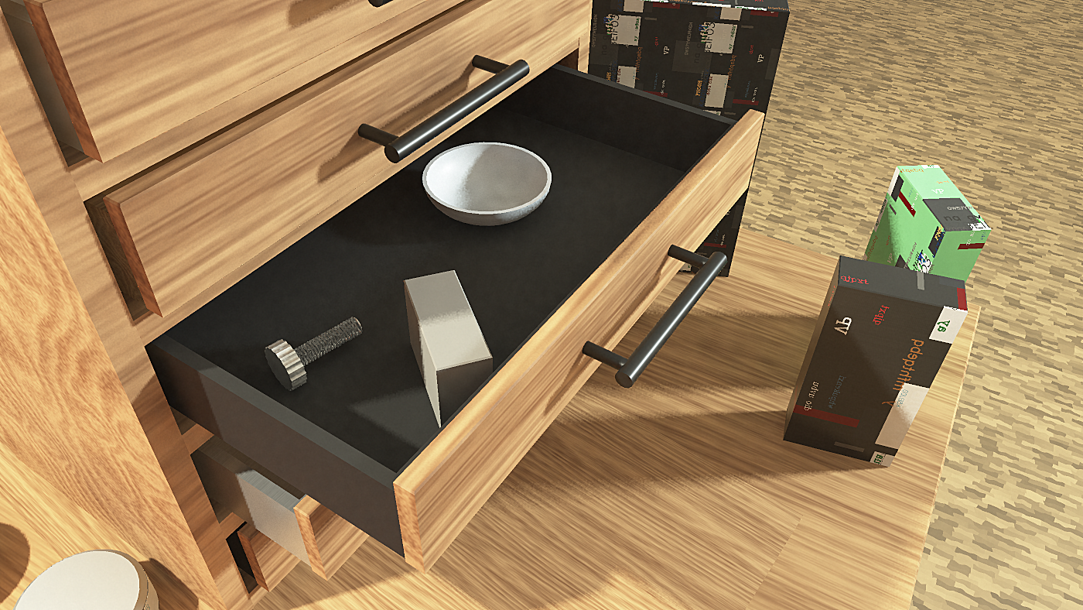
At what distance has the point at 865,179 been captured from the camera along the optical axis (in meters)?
2.447

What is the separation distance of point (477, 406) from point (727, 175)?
11.33 inches

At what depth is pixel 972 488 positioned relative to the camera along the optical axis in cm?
162.9

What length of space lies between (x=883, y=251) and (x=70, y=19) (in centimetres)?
64.1

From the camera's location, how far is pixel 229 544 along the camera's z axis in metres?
0.564

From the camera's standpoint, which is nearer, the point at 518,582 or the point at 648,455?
the point at 518,582

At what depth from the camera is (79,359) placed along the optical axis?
16.49 inches

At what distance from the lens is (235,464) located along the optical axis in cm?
47.7

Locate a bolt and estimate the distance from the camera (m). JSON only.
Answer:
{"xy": [303, 355], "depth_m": 0.471}

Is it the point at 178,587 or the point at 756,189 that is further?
the point at 756,189

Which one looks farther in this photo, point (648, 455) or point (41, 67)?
point (648, 455)

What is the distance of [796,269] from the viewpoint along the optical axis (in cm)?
87.6

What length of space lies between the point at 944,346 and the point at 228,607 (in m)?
0.532

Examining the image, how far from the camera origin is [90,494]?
23.23 inches

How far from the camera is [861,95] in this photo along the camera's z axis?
9.318 feet

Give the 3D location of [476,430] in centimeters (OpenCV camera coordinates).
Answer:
(-3.0, 5.8, 37.8)

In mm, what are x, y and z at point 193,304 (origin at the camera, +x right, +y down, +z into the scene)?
(-179, 0, 423)

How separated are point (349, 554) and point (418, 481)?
16.9cm
